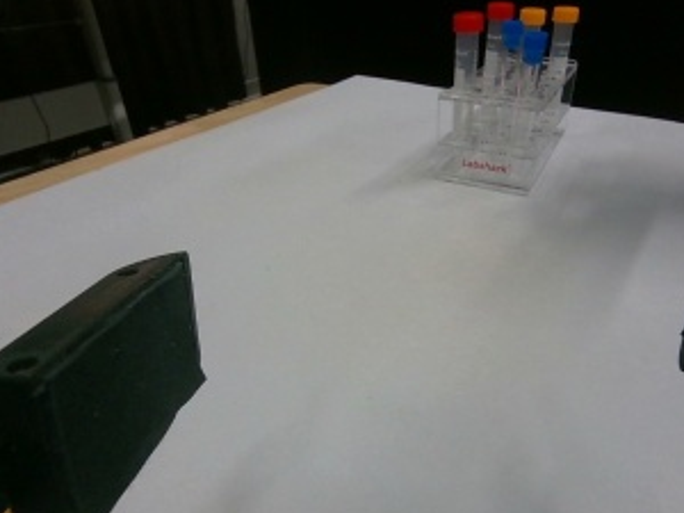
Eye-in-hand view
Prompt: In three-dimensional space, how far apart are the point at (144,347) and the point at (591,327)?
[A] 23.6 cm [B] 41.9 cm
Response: [A]

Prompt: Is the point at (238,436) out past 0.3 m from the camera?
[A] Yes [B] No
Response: [B]

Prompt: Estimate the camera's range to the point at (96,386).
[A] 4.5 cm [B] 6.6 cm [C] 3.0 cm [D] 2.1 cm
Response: [B]

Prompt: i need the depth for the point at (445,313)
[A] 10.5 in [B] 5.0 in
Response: [A]

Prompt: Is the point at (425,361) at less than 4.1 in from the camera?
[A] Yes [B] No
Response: [B]

